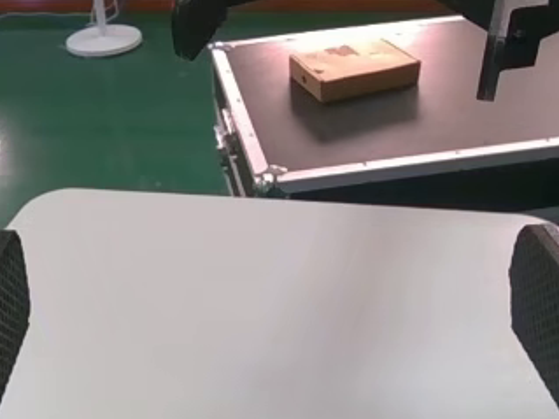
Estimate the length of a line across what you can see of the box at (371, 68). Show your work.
Real span ≈ 27.5 cm
Edges: (294, 80), (417, 61)
Apparent span = sqrt((417 - 294)^2 + (80 - 61)^2) = 124 px
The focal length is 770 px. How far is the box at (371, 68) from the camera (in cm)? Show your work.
Depth = focal length * real span / apparent span = 770 * 27.5 / 124 = 170.8 cm
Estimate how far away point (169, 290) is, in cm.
71.7
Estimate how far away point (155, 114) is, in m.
2.996
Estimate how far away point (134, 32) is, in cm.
355.8
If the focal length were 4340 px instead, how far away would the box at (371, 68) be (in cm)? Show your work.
Depth = focal length * real span / apparent span = 4340 * 27.5 / 124 = 962.5 cm
